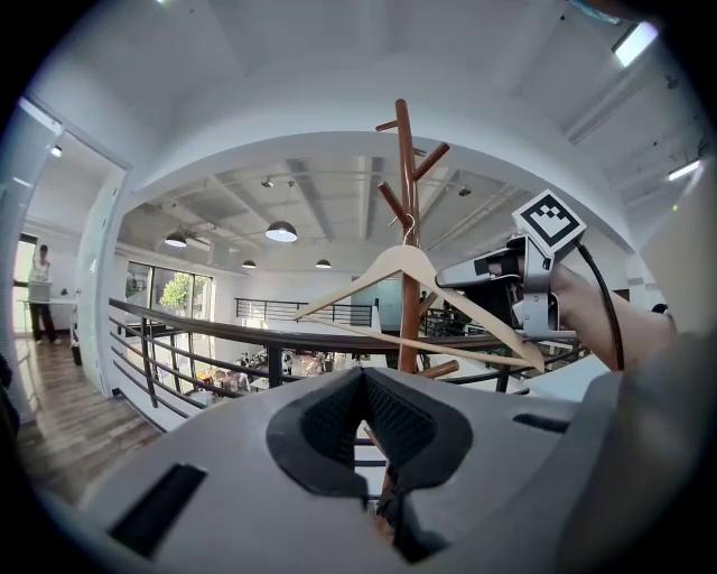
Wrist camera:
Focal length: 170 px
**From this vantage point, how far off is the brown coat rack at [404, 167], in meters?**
0.310

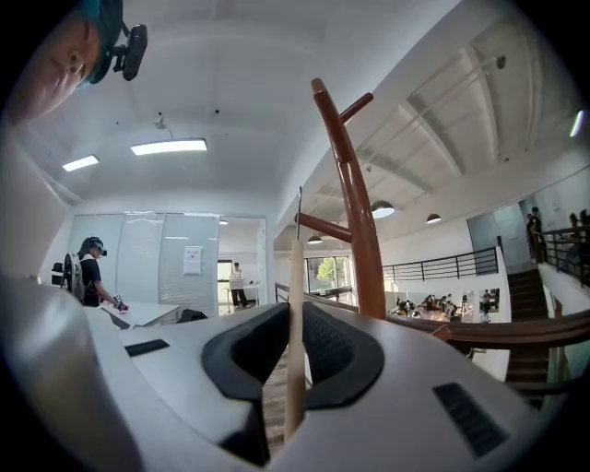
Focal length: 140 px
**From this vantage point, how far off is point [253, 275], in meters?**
4.194

